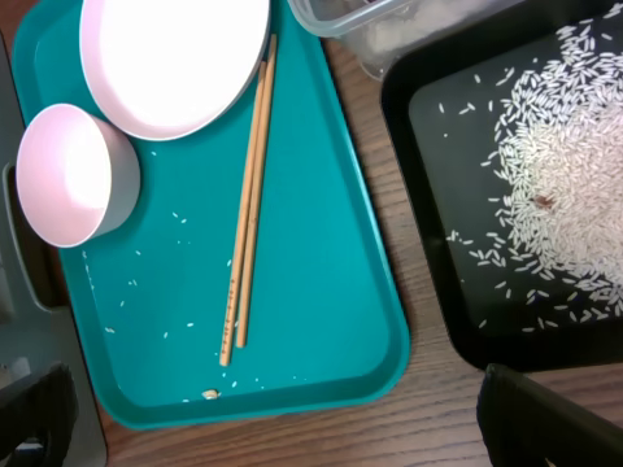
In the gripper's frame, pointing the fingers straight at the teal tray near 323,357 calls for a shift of 0.035 metres right and 0.145 metres down.
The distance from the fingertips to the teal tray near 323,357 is 0.231 metres.
